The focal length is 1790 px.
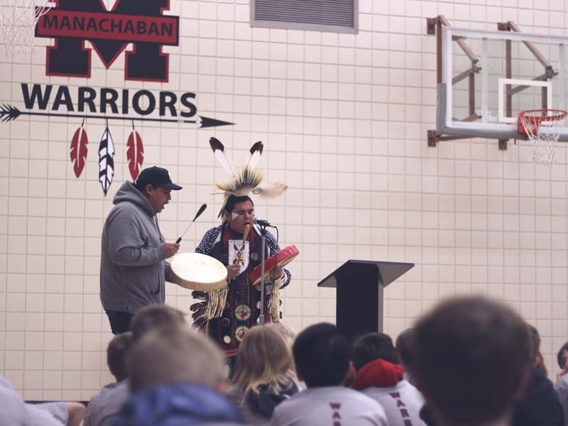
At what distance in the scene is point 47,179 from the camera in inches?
574

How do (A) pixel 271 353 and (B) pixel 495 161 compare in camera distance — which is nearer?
(A) pixel 271 353

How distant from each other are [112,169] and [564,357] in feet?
19.0

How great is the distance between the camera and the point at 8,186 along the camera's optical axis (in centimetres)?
1447

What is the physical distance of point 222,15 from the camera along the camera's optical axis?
15.3 metres

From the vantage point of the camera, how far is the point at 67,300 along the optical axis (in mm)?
14485

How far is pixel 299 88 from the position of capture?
613 inches

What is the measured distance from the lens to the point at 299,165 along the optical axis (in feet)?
50.6

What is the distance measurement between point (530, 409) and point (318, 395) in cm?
117

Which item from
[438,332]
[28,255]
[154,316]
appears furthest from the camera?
[28,255]

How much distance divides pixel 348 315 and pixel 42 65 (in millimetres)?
4937

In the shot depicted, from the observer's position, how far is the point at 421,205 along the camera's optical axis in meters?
15.8

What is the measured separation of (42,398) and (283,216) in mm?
2595

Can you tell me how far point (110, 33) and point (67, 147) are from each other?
1.06 meters

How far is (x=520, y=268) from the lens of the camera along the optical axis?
16.0 meters

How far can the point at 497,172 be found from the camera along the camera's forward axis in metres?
16.1

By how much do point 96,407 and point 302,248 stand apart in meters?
8.98

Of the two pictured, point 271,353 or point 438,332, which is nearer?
point 438,332

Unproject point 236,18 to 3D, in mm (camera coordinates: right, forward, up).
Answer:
(-407, 15391, 1670)

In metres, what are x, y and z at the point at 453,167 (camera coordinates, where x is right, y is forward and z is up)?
(1.51, 15.93, 0.41)

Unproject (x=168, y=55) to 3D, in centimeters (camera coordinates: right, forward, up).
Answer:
(-97, 1513, 133)

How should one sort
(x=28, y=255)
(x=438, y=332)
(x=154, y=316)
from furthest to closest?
(x=28, y=255) → (x=154, y=316) → (x=438, y=332)

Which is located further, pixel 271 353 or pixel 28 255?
pixel 28 255
